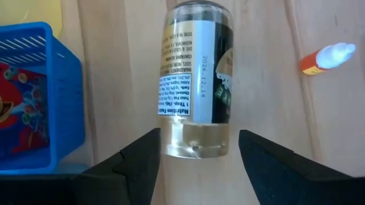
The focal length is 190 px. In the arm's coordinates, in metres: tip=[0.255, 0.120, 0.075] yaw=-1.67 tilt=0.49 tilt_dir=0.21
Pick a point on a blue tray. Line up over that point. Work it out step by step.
Blue tray: at (40, 108)
Going straight down, the gripper lands at: (202, 135)
Error right in the image ≈ -0.157 m
Error up in the image ≈ 0.024 m
Image right, in the arm's axes = (cos(yaw), sin(yaw)) = (cos(-1.67), sin(-1.67)) = (-0.099, -0.995)
Image up, in the arm's axes = (-sin(yaw), cos(yaw)) = (0.995, -0.099)
Move = error right × image right + error up × image up = -0.157 × (-0.099, -0.995) + 0.024 × (0.995, -0.099) = (0.039, 0.154) m
Target = tip + move = (0.255, 0.120) + (0.039, 0.154) = (0.294, 0.274) m
Distance to move = √(0.039² + 0.154²) = 0.159 m
Lined up before the move (within 0.02 m)? 0.159 ≥ 0.02, so no
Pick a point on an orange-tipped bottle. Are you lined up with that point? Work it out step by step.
Orange-tipped bottle: at (328, 58)
Going straight down, the gripper lands at: (202, 135)
Error right in the image ≈ 0.099 m
Error up in the image ≈ 0.058 m
Image right, in the arm's axes = (cos(yaw), sin(yaw)) = (cos(-1.67), sin(-1.67)) = (-0.099, -0.995)
Image up, in the arm's axes = (-sin(yaw), cos(yaw)) = (0.995, -0.099)
Move = error right × image right + error up × image up = 0.099 × (-0.099, -0.995) + 0.058 × (0.995, -0.099) = (0.048, -0.104) m
Target = tip + move = (0.255, 0.120) + (0.048, -0.104) = (0.303, 0.016) m
Distance to move = √(0.048² + (-0.104)²) = 0.115 m
Lined up (within 0.02 m)? 0.115 ≥ 0.02, so no
